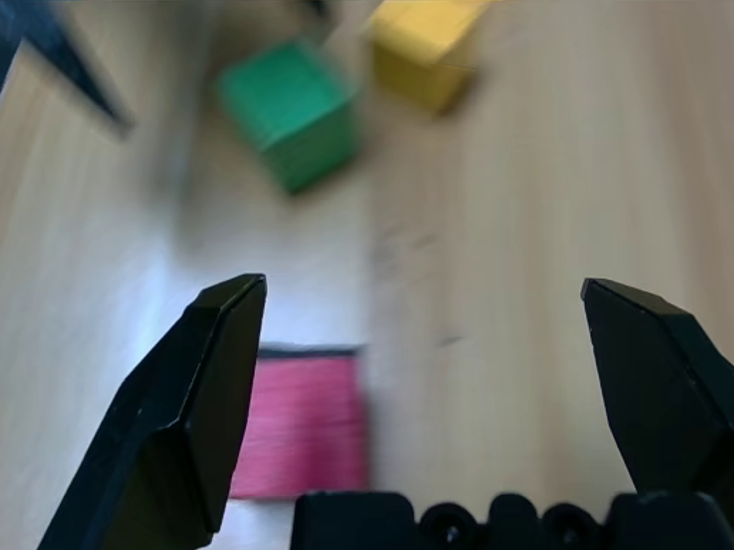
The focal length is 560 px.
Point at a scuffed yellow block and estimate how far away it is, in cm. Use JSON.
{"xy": [421, 40], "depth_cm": 22.1}
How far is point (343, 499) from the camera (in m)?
0.06
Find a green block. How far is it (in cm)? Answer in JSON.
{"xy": [289, 101], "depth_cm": 20.9}
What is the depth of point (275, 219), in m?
0.23
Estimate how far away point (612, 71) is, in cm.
25.9
